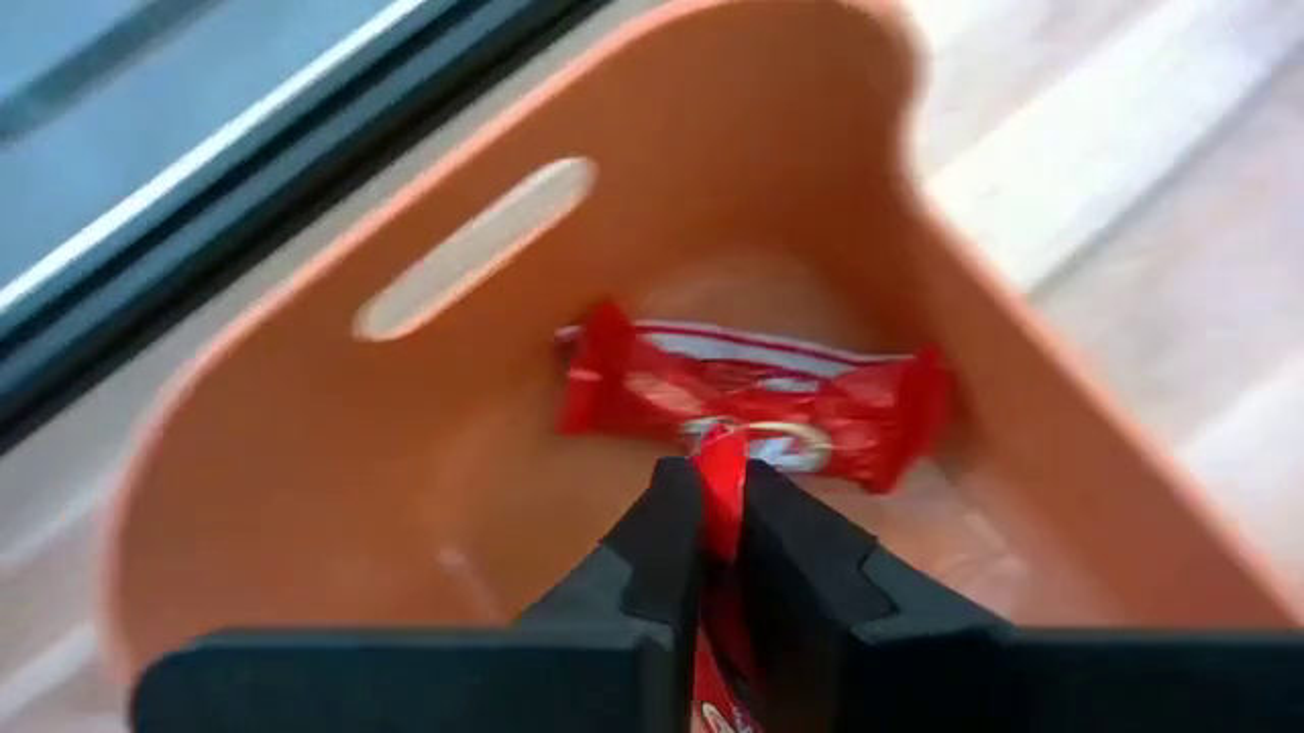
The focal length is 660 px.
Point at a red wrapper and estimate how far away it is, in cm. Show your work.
Pixel: (840, 410)
Opposite edges: (568, 373), (939, 425)
Span in the image = sqrt((939 - 568)^2 + (425 - 373)^2) = 375 px
Physical span: about 8.1 cm
Depth = focal length * physical span / span in the image = 660 * 8.1 / 375 = 14.3 cm
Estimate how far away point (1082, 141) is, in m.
0.17
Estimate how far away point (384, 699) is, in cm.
3.6
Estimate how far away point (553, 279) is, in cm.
13.2
